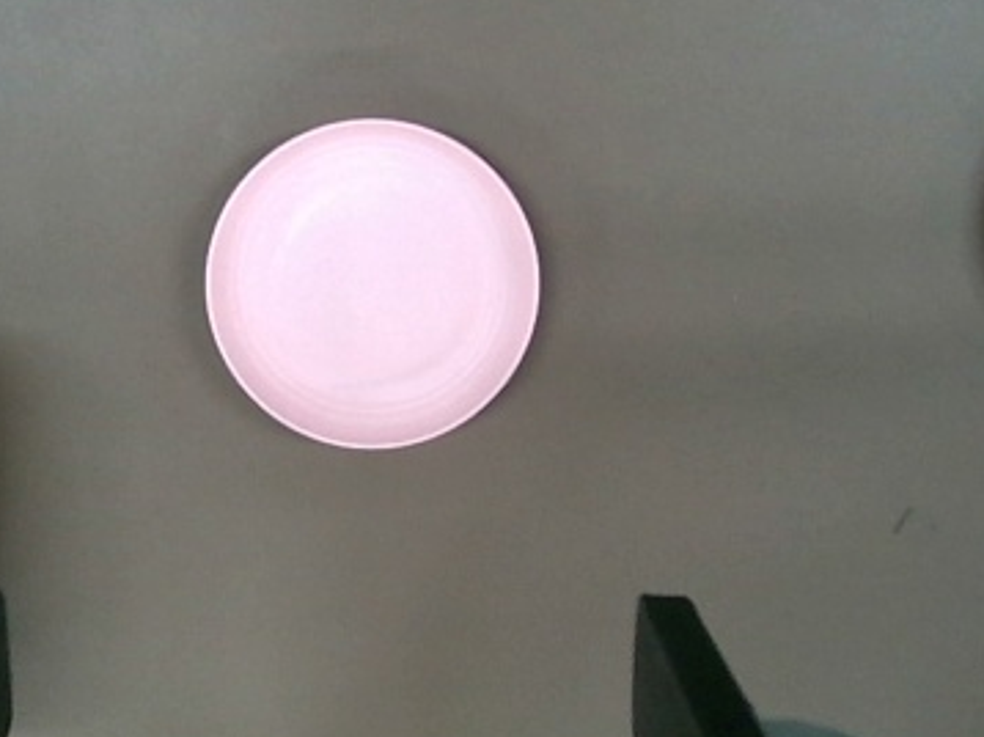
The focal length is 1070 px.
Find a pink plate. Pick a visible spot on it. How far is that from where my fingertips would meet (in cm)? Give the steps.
Where the fingertips would meet: pixel (321, 659), depth: about 16.4 cm
Pink plate: pixel (369, 251), depth: about 65.5 cm
Ahead = object depth - fingertip depth = 65.5 - 16.4 = 49.1 cm
Right of the fingertips: about -0.1 cm
Down from the fingertips: about -6.5 cm
Total distance = sqrt(ahead^2 + right^2 + down^2) = sqrt(49.1^2 + (-0.1)^2 + (-6.5)^2) = 49.5 cm
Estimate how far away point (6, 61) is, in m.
0.644
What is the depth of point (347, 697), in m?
0.703
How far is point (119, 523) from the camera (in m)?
0.687
